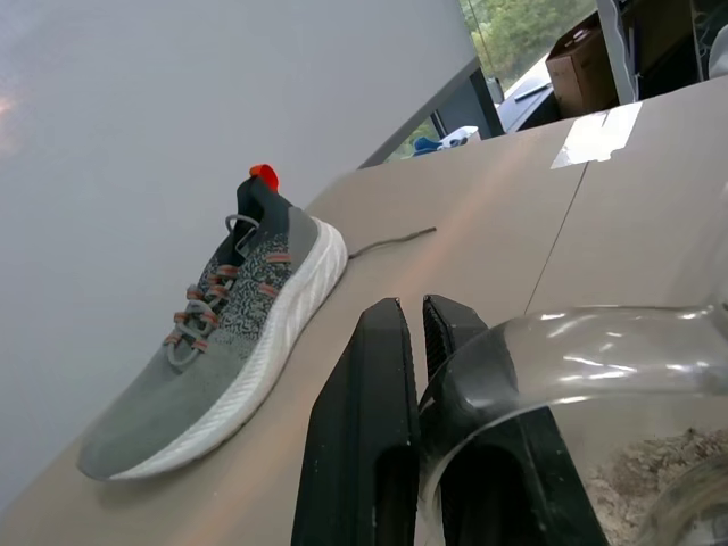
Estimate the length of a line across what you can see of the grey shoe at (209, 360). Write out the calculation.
Actual size: about 23.3 cm
Opposite edges: (138, 477), (302, 212)
Apparent size = sqrt((302 - 138)^2 + (477 - 212)^2) = 312 px
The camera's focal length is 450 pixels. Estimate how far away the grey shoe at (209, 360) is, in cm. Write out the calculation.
Distance from the camera = focal length * actual size / apparent size = 450 * 23.3 / 312 = 33.6 cm
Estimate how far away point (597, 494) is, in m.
0.134
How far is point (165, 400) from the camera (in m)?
0.302
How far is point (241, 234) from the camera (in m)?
0.396
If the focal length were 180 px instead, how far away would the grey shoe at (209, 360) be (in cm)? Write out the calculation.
Distance from the camera = focal length * actual size / apparent size = 180 * 23.3 / 312 = 13.4 cm
